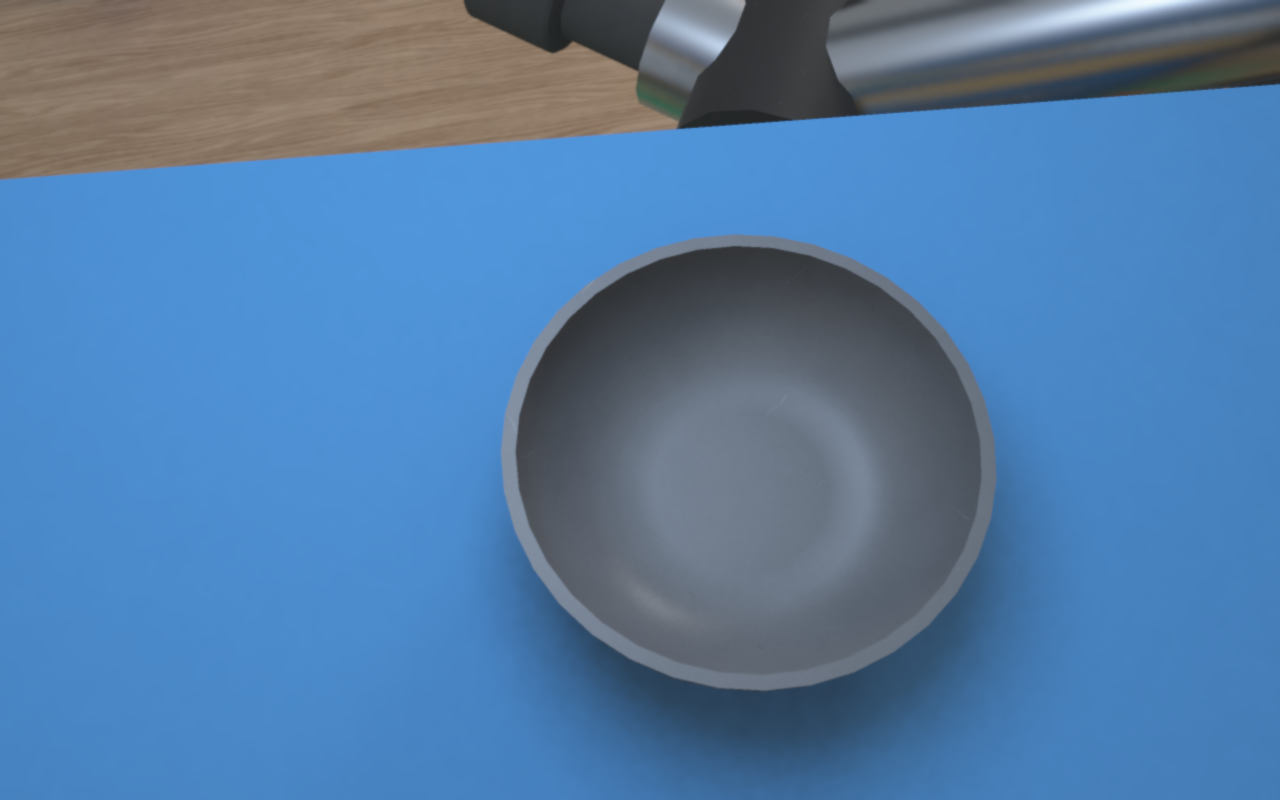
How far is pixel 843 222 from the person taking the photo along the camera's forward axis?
34.7 centimetres

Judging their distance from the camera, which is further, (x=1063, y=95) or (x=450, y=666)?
(x=1063, y=95)

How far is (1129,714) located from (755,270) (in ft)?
0.406

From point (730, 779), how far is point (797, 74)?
1.449 feet

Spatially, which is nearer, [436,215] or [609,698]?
[609,698]

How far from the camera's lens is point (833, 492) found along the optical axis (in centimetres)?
31.3

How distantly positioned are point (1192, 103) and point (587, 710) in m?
0.219

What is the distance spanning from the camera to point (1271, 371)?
33.0 cm

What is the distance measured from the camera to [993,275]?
1.119 feet

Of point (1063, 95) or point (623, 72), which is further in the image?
point (623, 72)

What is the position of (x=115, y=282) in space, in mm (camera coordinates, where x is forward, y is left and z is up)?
(339, 126, 28)

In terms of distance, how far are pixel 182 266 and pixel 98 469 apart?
0.054 m

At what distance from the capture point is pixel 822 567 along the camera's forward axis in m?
0.305

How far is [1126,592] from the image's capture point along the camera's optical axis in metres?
0.307

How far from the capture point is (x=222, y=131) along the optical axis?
1.837 meters

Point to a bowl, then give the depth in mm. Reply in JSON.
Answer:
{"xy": [748, 462], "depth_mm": 316}

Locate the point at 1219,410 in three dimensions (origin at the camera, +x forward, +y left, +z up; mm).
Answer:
(326, -134, -2)

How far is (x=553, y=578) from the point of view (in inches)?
10.94
